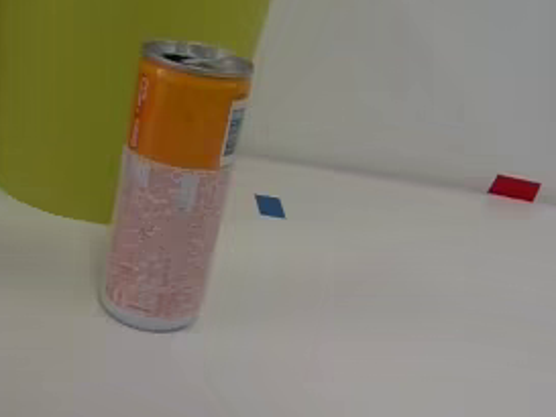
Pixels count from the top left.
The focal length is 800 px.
(1) How wide do my fingers need to spread to hold the orange can, in centimeters? Just the number.
Solution: 5.1
(2) the depth at the orange can, in centimeters? Just the number.
Solution: 35.8
(3) What's the span of the orange can along its longest direction, in centimeters? Just the number.
Solution: 14.0
